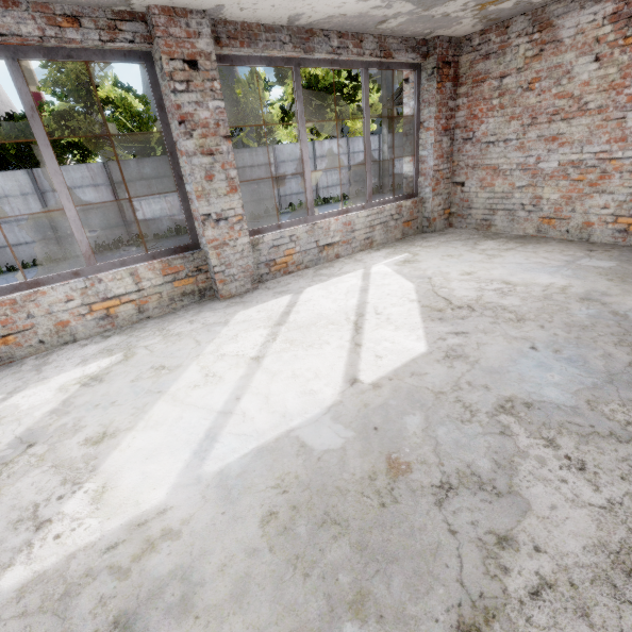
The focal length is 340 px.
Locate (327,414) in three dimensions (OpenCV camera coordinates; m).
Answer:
(0.08, 0.70, 2.42)

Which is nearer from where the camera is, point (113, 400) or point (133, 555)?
point (133, 555)

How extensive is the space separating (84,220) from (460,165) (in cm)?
1628

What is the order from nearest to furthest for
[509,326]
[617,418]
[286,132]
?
[617,418] → [509,326] → [286,132]

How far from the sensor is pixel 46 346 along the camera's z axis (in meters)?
3.82

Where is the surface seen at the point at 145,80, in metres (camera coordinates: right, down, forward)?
(-38.83, -53.42, 76.81)

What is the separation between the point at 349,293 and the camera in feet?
14.7

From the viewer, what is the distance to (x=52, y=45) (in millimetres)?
3232

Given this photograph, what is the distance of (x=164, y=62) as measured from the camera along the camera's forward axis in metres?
3.57

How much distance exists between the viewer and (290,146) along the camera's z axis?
66.6 feet

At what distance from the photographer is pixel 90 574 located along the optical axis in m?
1.58

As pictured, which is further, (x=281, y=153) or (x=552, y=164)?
(x=281, y=153)

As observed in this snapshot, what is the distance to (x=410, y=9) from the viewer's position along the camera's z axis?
439 centimetres

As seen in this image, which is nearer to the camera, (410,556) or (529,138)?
(410,556)

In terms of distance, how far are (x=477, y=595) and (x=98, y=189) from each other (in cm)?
1917

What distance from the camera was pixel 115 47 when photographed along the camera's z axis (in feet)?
11.5

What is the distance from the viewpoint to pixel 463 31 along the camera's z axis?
18.4 ft

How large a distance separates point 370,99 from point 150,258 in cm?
3058

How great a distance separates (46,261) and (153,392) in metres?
15.8

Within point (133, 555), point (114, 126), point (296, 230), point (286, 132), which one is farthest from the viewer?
point (286, 132)

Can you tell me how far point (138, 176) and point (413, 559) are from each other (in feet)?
62.7

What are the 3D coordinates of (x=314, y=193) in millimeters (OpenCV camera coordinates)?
(-138, -8010, 22283)

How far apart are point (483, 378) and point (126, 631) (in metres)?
2.54
